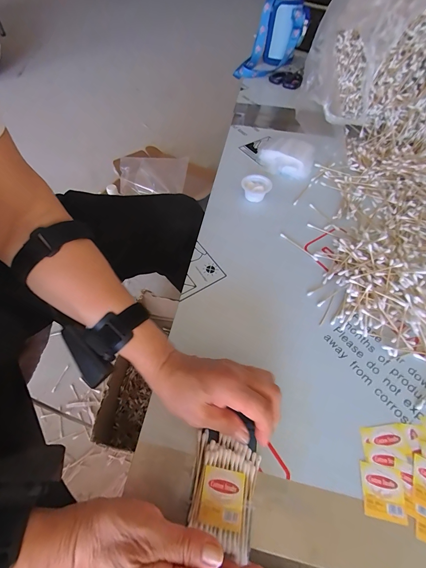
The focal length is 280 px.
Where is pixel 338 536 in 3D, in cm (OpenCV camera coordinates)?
(11.4, 23.2, 28.3)

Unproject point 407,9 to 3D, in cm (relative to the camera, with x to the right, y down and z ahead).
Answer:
(35.2, -50.2, 49.6)

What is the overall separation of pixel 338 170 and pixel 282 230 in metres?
0.21

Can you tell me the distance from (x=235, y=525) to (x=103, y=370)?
7.38 inches

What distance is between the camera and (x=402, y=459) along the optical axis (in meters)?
0.32

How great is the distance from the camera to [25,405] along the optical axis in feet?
1.02

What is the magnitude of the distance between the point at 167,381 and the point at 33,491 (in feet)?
0.45

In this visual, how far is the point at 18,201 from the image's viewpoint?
0.753 feet

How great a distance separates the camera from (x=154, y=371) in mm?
280

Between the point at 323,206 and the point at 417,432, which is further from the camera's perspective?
the point at 323,206

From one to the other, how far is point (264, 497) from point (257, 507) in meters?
0.01

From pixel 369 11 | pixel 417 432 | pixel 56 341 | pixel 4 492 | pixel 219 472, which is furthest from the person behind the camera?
pixel 56 341

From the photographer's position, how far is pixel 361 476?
30.7 centimetres

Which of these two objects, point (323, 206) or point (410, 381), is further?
point (323, 206)

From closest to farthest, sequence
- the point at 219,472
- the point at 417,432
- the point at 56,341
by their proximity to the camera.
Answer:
the point at 219,472 < the point at 417,432 < the point at 56,341

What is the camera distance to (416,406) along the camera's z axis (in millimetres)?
345

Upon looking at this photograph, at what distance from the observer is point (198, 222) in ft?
1.52

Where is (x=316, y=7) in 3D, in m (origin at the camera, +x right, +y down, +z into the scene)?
(0.314, -0.848, 0.816)

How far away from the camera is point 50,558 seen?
205 millimetres

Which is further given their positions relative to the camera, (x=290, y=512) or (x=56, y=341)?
(x=56, y=341)

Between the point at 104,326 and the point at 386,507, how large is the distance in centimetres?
32.5

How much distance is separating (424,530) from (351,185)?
1.608 feet

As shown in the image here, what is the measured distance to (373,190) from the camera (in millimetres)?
525
